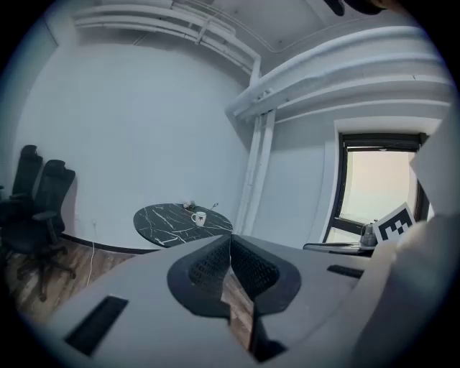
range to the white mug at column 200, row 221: 80cm.
